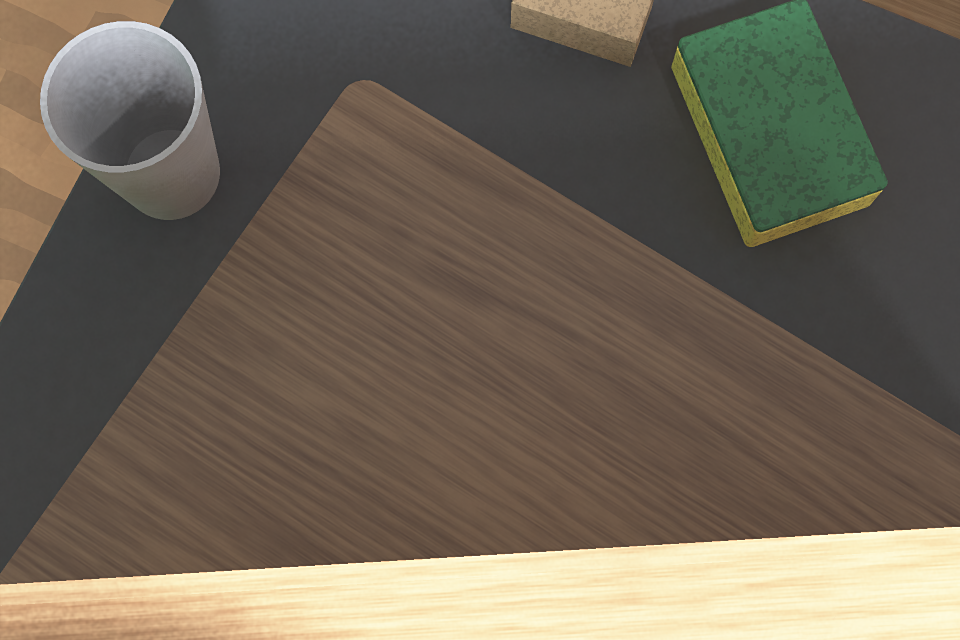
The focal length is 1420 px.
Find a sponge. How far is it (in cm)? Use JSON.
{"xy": [777, 122], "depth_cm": 69.7}
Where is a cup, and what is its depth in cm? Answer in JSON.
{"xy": [134, 117], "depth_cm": 70.6}
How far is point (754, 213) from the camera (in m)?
0.686
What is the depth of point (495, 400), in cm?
69.7
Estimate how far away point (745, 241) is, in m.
0.712
